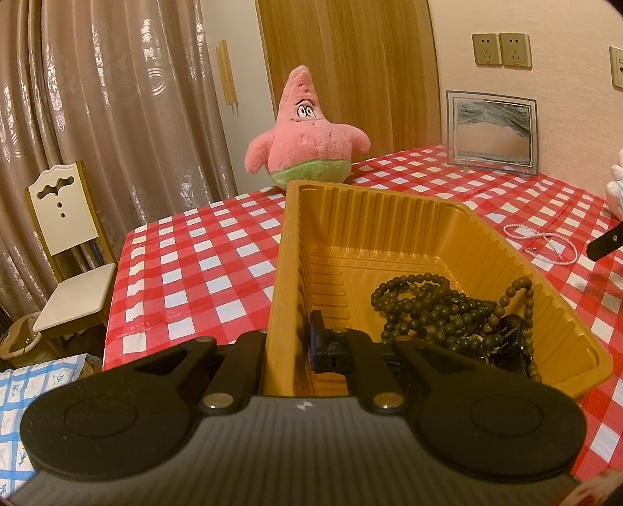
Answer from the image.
> Guess how far the point at (346,257) is from the lens. A rough figure will do. Tell me briefly.
Estimated at 30 cm.
> Guess how far the point at (532,183) is from the lens. A rough figure will do. Tell me briefly.
Estimated at 46 cm.
> Guess how far the point at (387,132) is from the lens. A rough figure will do. Tell me briefly.
Estimated at 70 cm.
> Guess how far the point at (522,181) is from the lens. A rough figure will do. Tell me briefly.
Estimated at 48 cm.
> Guess how far the point at (104,216) is from the lens. A rough figure will do. Tell me briefly.
Estimated at 119 cm.
> Guess how far the point at (149,325) is from the lens. A rough figure will do. Tell me briefly.
Estimated at 28 cm.
> Say whether the point at (205,23) is located less than 200 cm from the camera that shot this. Answer yes or no.
yes
> how far is the point at (104,216) from the point at (387,132) in real life
A rough figure will do. Tell me briefly.
My estimate is 131 cm.
